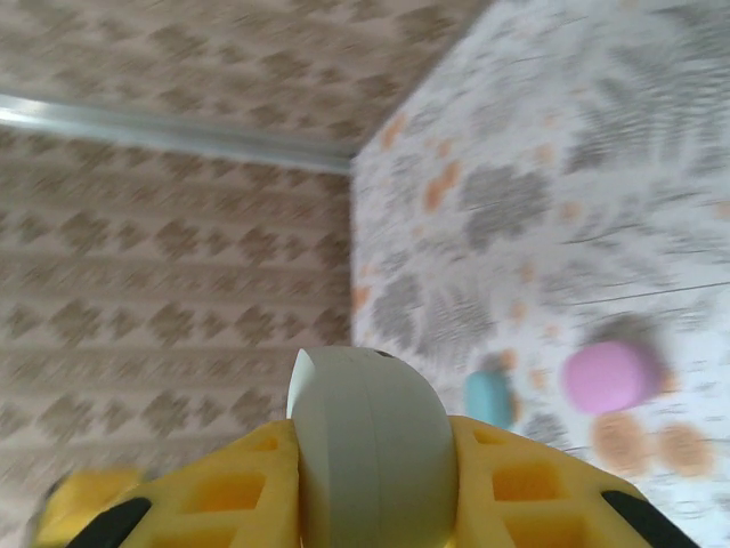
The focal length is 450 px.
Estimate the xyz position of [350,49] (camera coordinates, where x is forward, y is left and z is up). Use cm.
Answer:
(57.2, 2.3, 28.9)

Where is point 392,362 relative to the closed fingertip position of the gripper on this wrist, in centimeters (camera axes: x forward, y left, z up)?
(-0.1, -0.4, 1.7)

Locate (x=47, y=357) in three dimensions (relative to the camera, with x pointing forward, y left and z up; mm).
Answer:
(658, 480, -126)

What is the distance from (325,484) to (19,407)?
30.36 inches

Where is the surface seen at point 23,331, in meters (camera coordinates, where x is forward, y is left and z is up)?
(0.652, 0.511, -0.086)

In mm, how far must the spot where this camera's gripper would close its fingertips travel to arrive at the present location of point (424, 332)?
443

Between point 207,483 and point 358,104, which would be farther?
point 358,104

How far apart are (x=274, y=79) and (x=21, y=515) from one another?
71.3 centimetres

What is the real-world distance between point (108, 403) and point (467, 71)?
2.250 feet

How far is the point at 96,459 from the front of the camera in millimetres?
663

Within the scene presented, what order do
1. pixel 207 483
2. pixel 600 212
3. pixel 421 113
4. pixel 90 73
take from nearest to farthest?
1. pixel 207 483
2. pixel 600 212
3. pixel 421 113
4. pixel 90 73

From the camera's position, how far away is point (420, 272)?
0.550m

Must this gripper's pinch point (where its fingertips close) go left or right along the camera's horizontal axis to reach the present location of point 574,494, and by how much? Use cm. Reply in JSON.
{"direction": "right", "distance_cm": 2.8}

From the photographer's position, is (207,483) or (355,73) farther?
(355,73)

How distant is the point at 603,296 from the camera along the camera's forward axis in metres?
0.301

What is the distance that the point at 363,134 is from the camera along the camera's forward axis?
2.580 ft

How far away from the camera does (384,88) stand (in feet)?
2.167

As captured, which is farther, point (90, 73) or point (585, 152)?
point (90, 73)

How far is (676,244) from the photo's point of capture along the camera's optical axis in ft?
0.843

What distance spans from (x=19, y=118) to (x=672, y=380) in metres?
0.877

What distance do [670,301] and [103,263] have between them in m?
0.746

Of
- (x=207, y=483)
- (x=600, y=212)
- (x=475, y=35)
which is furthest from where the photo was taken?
(x=475, y=35)

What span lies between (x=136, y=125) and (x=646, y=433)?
79.4 centimetres

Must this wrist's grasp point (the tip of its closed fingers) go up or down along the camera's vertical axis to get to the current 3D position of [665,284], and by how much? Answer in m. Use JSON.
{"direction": "up", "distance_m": 0.029}

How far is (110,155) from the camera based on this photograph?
72.6 cm

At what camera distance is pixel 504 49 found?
1.360ft

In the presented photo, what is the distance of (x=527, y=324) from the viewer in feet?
1.214
